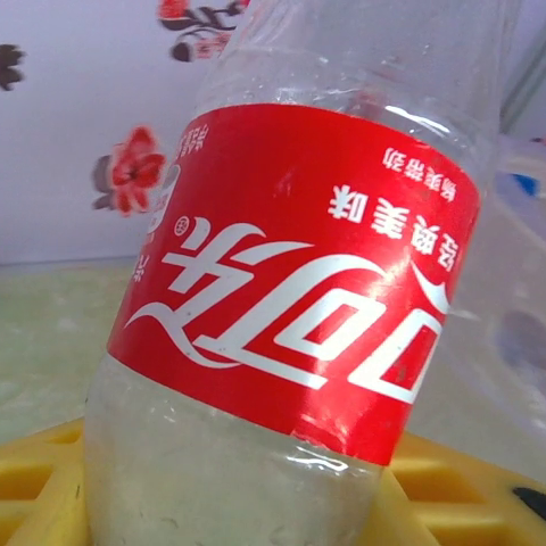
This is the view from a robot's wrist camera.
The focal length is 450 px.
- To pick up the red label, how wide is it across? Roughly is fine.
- 51 mm
